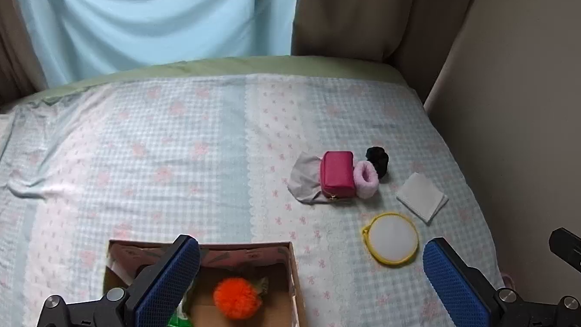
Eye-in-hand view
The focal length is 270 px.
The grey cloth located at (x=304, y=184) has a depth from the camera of fifty-six centimetres.
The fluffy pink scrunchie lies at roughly fifty-six centimetres from the camera.
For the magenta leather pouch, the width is seven centimetres.
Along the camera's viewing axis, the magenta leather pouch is fifty-three centimetres out.
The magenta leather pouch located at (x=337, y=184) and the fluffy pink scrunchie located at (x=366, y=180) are seven centimetres apart.
